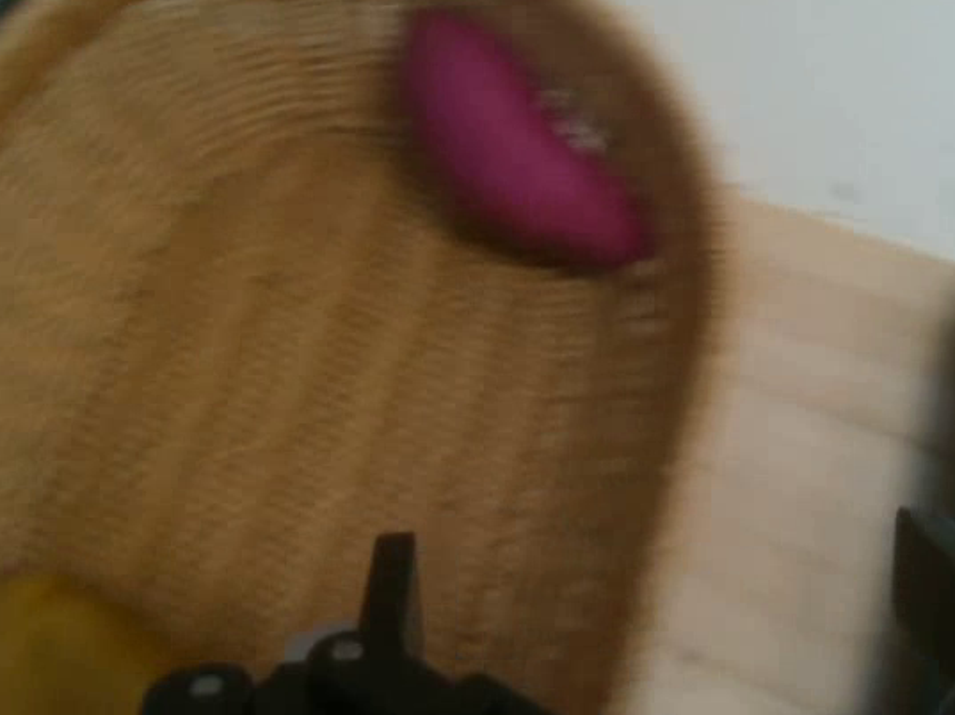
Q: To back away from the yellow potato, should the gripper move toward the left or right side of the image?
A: Right
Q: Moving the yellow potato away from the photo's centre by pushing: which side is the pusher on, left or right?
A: Right
